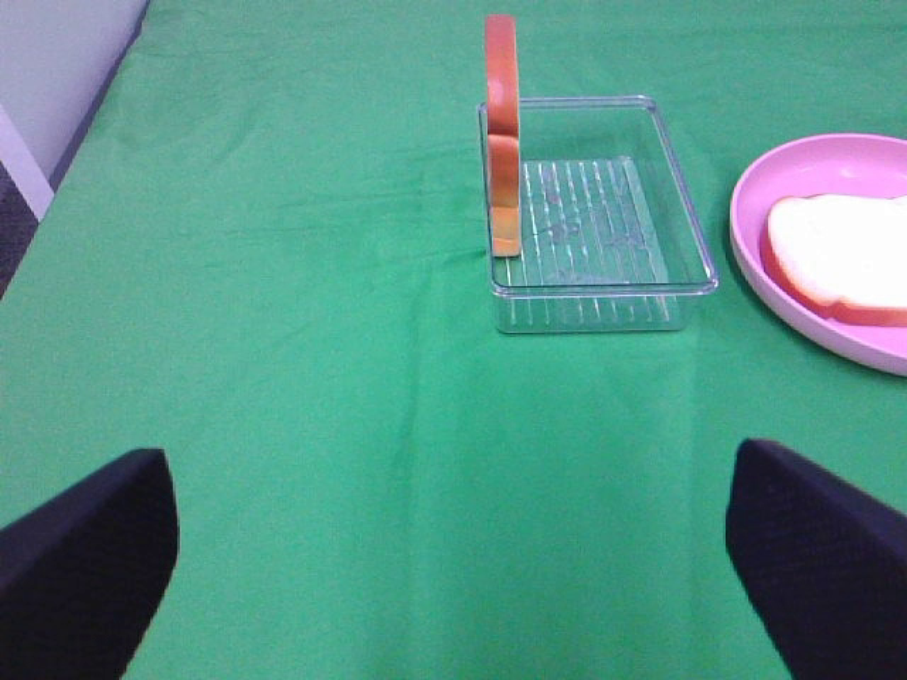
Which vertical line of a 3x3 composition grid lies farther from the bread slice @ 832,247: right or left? left
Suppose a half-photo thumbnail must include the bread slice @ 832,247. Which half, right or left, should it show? right
